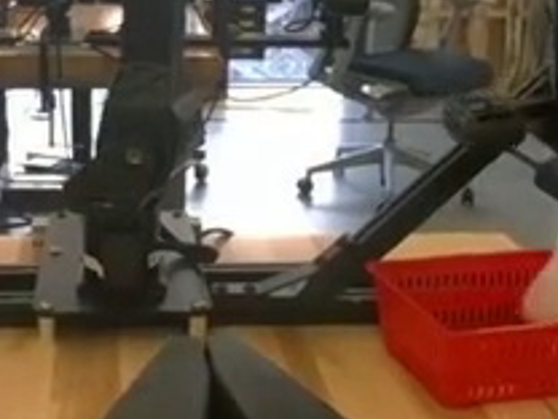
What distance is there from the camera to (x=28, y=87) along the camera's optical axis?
176.7 cm

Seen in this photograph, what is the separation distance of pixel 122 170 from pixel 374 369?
0.700 ft

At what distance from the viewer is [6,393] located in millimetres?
523

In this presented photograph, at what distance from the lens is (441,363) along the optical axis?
551 mm

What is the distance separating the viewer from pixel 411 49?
366.7 cm

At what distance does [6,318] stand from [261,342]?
18.4cm

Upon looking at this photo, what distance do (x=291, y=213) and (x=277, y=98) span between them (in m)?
0.808

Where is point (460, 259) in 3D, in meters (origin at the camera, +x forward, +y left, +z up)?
(0.640, -0.124, -0.035)

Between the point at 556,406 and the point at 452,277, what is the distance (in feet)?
0.381

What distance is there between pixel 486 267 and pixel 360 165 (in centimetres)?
300.2

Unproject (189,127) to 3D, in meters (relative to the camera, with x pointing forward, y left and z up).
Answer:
(0.582, 0.061, 0.055)

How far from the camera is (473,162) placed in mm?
626

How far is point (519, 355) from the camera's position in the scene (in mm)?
551

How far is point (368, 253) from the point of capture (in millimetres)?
643

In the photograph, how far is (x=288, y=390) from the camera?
0.293ft

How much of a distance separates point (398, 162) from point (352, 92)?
335 millimetres

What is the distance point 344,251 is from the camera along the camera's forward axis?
641 millimetres

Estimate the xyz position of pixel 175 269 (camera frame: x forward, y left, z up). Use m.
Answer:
(0.652, 0.079, -0.045)
